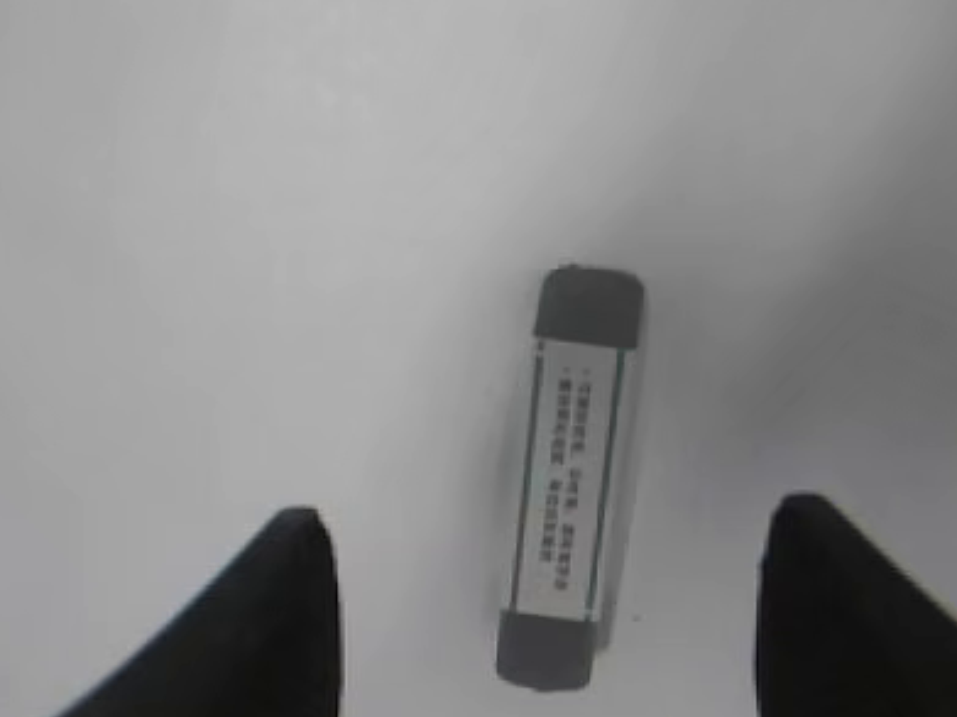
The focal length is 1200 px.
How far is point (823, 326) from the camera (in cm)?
18.1
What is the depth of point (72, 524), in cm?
19.9
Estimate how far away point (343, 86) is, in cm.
17.5
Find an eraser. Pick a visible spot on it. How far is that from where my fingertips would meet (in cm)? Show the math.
Where the fingertips would meet: pixel (551, 593), depth ~ 12.1 cm
Eraser: pixel (576, 473), depth ~ 18.1 cm
Forward = object depth - fingertip depth = 18.1 - 12.1 = 6.0 cm
Right of the fingertips ~ 0.3 cm
Down from the fingertips ~ -0.6 cm
Distance = sqrt(forward**2 + right**2 + down**2) = sqrt(6.0**2 + 0.3**2 + (-0.6)**2) = 6.0 cm
